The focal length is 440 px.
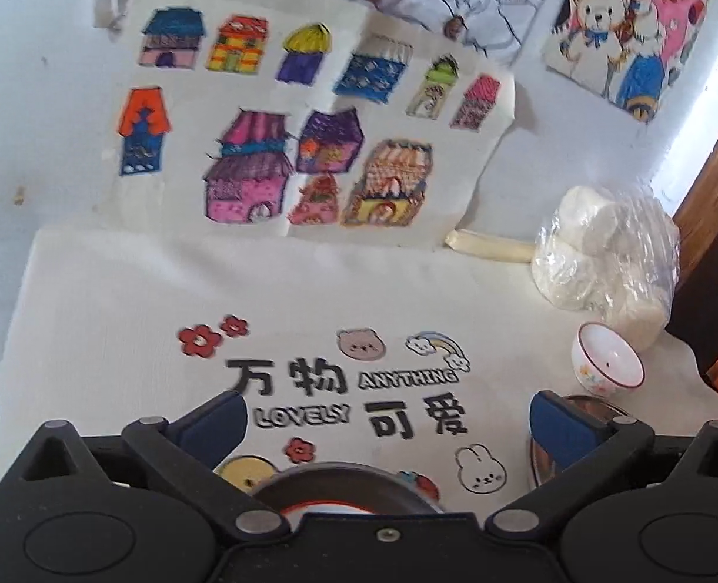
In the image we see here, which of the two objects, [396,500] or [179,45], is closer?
[396,500]

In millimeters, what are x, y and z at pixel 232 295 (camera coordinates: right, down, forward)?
(-101, 3, 342)

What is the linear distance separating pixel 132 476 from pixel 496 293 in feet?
1.43

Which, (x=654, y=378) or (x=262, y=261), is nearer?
(x=262, y=261)

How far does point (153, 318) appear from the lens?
297 millimetres

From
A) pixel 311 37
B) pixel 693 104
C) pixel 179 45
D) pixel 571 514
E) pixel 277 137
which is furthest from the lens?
pixel 693 104

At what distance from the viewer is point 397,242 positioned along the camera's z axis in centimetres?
46.6

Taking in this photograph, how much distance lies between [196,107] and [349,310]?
8.37 inches

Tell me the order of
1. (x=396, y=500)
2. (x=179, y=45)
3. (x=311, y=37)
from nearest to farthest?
1. (x=396, y=500)
2. (x=179, y=45)
3. (x=311, y=37)

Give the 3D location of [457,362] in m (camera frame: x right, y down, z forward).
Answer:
(0.084, 0.061, 0.365)

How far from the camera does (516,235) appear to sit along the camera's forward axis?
54.0 centimetres

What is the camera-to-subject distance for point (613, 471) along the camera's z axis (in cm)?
6.8

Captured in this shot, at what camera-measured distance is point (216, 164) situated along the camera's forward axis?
0.35 m

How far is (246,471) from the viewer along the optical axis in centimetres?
23.7

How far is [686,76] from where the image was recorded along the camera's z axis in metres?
0.44

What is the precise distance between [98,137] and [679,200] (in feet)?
2.39

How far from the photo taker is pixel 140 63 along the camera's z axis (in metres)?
0.27

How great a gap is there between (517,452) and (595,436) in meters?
0.24

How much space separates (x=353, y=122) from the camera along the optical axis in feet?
1.21

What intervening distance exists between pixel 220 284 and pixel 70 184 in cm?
16.5

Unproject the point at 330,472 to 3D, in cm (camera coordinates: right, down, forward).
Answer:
(-1.5, 8.7, 19.8)

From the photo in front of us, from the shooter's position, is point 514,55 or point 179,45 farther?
point 514,55

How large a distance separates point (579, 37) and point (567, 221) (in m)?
0.21
